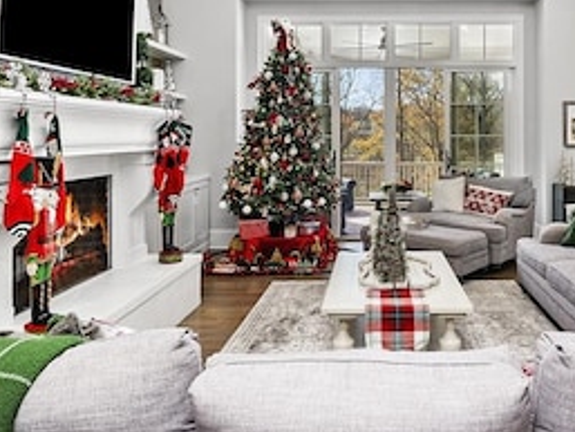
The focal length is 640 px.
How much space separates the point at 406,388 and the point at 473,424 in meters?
0.13

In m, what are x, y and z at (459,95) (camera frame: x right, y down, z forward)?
(2.11, -1.47, 7.43)

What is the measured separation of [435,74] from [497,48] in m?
0.83

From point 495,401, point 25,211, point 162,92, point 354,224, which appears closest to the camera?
point 495,401

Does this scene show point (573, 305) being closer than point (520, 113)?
Yes

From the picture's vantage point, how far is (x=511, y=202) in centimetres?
610

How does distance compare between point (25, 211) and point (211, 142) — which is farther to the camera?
point (211, 142)

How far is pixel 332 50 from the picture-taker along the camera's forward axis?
7.52 metres

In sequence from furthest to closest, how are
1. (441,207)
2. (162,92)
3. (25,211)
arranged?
(441,207) > (162,92) > (25,211)

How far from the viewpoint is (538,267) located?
4.33 meters

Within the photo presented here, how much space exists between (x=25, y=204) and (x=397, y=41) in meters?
5.42

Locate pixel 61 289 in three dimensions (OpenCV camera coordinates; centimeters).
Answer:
(-126, 39, 402)

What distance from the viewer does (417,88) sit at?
24.5ft

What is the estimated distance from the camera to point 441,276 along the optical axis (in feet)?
12.9

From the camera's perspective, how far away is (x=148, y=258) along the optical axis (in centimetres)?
507

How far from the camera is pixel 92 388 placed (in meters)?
1.26

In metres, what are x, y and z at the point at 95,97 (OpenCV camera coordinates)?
(-1.08, -0.70, 3.82)

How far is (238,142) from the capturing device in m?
7.25

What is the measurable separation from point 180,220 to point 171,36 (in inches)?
81.2

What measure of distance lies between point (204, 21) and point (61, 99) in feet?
13.3

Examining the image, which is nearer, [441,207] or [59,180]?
[59,180]

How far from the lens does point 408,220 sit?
593 centimetres

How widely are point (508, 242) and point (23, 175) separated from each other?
164 inches
